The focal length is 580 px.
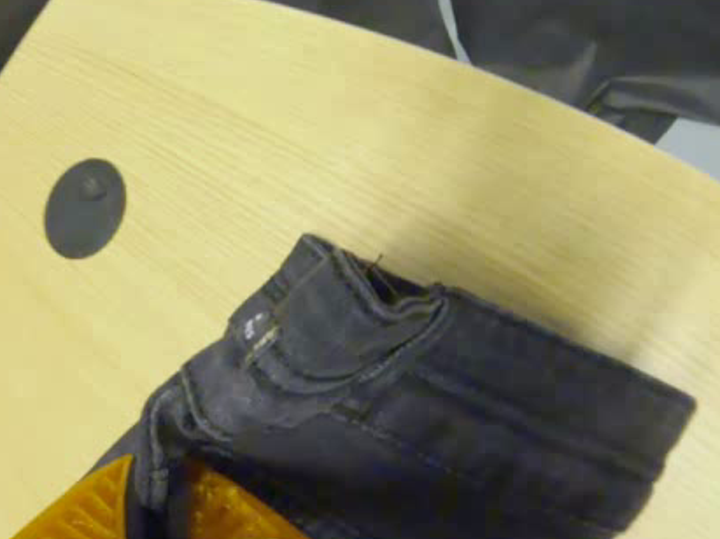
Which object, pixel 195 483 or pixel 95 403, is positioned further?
pixel 95 403

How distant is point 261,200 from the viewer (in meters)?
0.257

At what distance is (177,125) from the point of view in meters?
0.276

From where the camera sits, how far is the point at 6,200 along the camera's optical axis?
30.0 centimetres

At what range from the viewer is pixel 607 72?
0.760 meters

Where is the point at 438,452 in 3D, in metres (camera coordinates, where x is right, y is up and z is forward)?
(0.031, -0.068, 0.181)

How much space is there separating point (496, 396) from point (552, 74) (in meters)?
0.761

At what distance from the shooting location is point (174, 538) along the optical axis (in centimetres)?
10.1

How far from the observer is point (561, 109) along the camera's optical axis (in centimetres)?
22.8

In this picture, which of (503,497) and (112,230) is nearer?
(503,497)

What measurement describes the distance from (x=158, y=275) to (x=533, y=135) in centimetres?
19.3

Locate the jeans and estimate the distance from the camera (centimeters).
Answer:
(431, 443), 18.2 centimeters

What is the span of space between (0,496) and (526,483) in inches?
11.53

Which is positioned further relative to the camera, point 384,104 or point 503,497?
point 384,104

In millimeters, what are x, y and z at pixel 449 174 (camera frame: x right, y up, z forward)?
(40, 44, 237)

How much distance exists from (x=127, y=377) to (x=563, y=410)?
20.4 cm

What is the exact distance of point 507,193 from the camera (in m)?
0.229

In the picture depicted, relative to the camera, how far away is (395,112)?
248 millimetres
